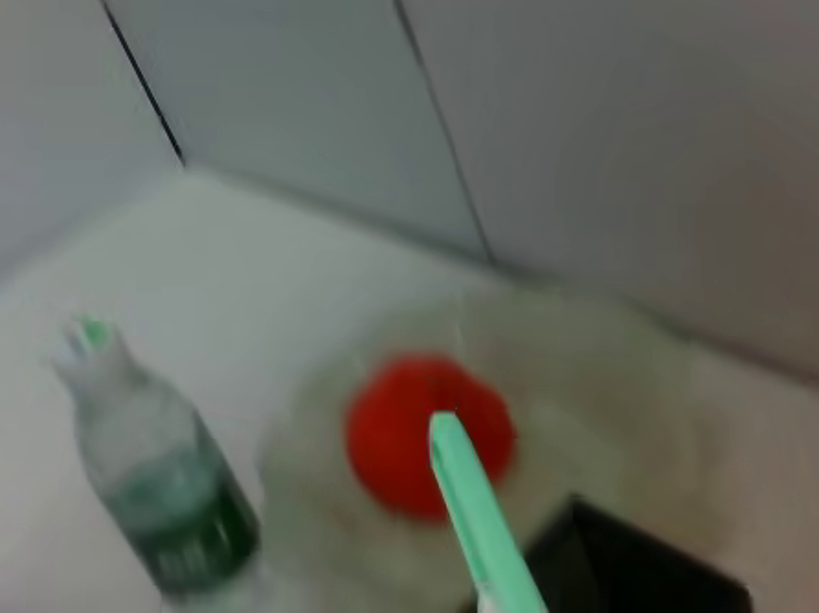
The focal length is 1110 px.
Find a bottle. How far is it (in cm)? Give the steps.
Location: (158, 472)
Edges: (98, 492), (205, 427)
Span in pixels = sqrt((205 - 98)**2 + (492 - 427)**2) = 125 px
True span ~ 5.6 cm
Distance = focal length * true span / span in pixels = 1110 * 5.6 / 125 = 49.7 cm
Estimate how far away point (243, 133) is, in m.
0.925
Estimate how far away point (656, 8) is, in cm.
49.6
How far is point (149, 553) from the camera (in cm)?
52.4
